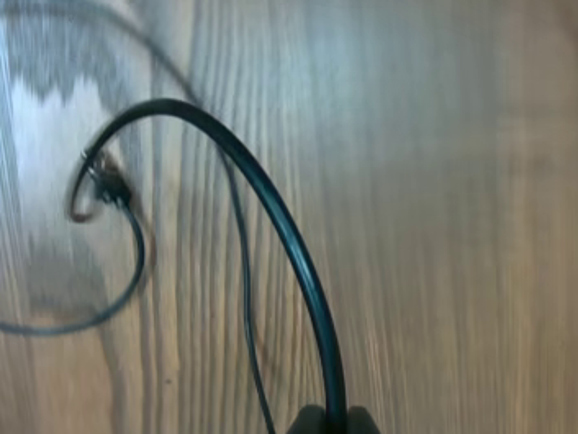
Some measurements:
Now find how far the spot at pixel (231, 269) is from the spot at pixel (541, 228).
a. 9.5 centimetres
b. 18.6 centimetres
-> b
What's the camera's distance to the spot at pixel (541, 228)?
a. 139.6 centimetres
b. 30.8 centimetres
c. 65.6 centimetres
-> b
At what distance from the camera does the spot at pixel (231, 269) appear?
a. 15.2 centimetres
b. 30.6 centimetres
c. 61.6 centimetres
-> b
Measure the straight-line distance from the spot at pixel (71, 192) to the spot at pixel (480, 153).
a. 23.3 centimetres
b. 35.2 centimetres
-> a
Estimate the camera's range to the spot at pixel (568, 428).
a. 204.0 centimetres
b. 58.0 centimetres
c. 30.9 centimetres
d. 108.7 centimetres
-> c
What's the distance from my viewpoint to the spot at pixel (195, 49)?
a. 30.5 centimetres
b. 16.3 centimetres
-> a
how far between the spot at pixel (195, 49) and the spot at pixel (118, 15)
a. 4.5 centimetres
b. 9.6 centimetres
-> a
How far is the spot at pixel (118, 15) from where the picture was taken?
a. 48.1 centimetres
b. 30.4 centimetres
c. 12.2 centimetres
d. 19.3 centimetres
-> b
